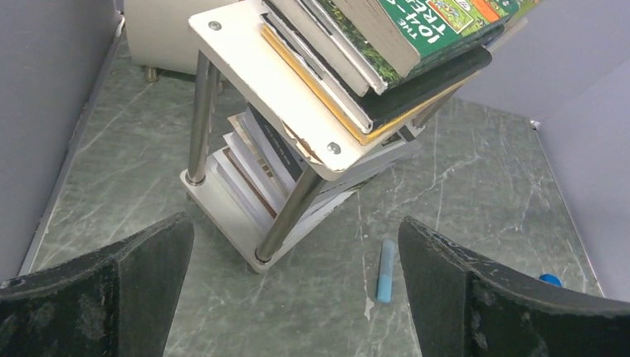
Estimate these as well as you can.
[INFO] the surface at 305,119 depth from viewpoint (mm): 304
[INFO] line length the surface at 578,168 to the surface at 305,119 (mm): 980
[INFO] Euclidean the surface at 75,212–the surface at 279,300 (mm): 339
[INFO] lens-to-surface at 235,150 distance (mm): 501
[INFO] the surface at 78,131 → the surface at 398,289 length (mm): 623
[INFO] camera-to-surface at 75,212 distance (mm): 533
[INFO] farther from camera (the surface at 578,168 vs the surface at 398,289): surface at 578,168
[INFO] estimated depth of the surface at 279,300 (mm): 570
